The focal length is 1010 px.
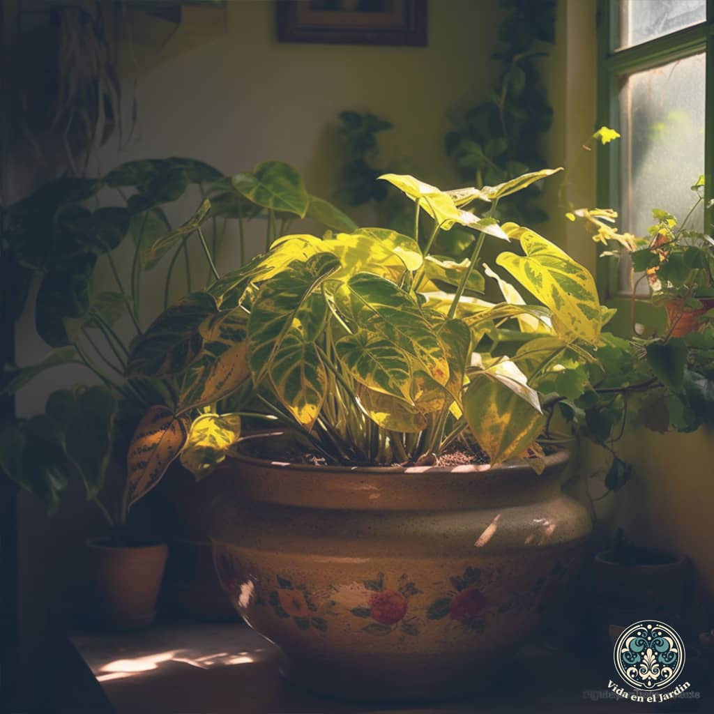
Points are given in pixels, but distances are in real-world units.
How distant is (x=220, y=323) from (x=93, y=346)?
640 millimetres

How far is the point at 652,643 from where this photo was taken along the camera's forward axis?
1175mm

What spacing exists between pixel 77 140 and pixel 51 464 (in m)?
0.59

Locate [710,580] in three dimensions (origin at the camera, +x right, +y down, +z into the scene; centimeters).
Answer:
(45, 28, 129)

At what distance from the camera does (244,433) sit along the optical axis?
5.09 feet

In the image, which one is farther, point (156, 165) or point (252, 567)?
point (156, 165)

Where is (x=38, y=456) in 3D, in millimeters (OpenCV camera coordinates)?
(-467, 145, 1480)

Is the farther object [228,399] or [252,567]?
[228,399]

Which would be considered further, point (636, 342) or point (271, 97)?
point (271, 97)

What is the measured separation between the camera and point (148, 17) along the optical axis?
5.69 feet

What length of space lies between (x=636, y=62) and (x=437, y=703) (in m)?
0.96

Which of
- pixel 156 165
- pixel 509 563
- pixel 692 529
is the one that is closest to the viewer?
pixel 509 563

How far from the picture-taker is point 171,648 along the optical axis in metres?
1.47

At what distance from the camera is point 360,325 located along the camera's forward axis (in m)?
1.05

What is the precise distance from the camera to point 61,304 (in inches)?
60.1

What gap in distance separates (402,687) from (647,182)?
830 millimetres

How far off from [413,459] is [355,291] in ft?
0.80

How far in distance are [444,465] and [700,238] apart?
0.45m

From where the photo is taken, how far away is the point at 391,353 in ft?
3.38

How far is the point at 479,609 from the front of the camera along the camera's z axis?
1.11 m

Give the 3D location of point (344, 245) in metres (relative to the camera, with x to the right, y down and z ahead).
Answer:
(-0.02, -0.13, 1.21)

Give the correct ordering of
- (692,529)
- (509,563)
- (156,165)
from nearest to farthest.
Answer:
(509,563) → (692,529) → (156,165)

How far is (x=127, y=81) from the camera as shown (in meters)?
1.77
